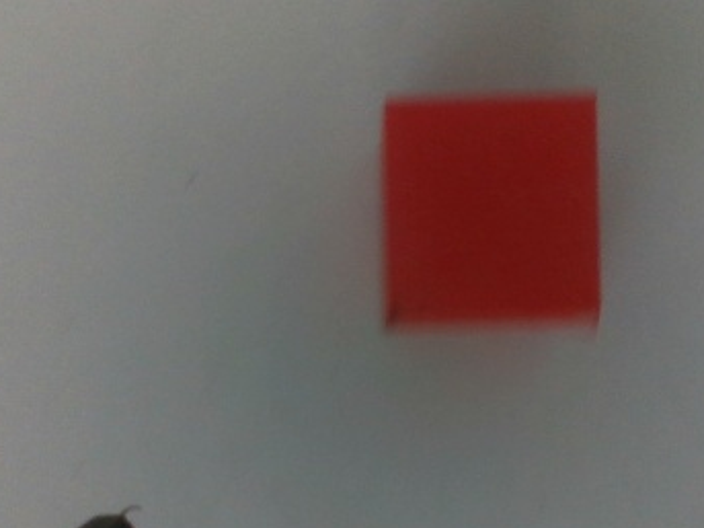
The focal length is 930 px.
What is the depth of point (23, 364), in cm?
25.9
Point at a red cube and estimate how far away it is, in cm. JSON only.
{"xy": [491, 157], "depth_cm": 21.2}
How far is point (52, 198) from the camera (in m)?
0.260
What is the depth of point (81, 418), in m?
0.259
